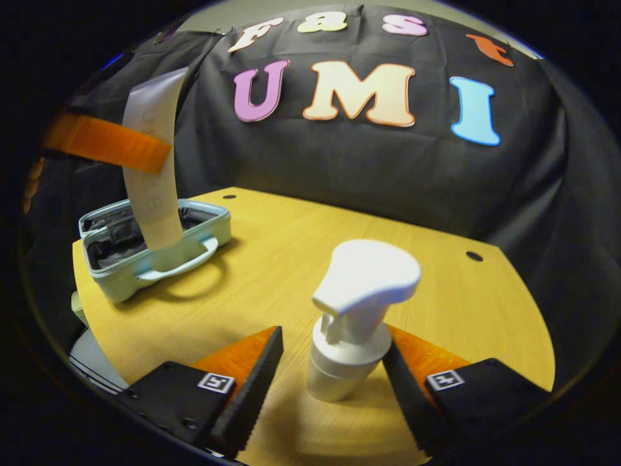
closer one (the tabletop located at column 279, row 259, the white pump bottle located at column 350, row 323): The white pump bottle.
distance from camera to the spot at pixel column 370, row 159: 62.8 cm.
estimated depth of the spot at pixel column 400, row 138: 55.8 cm.
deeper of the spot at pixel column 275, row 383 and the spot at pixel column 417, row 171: The spot at pixel column 417, row 171.
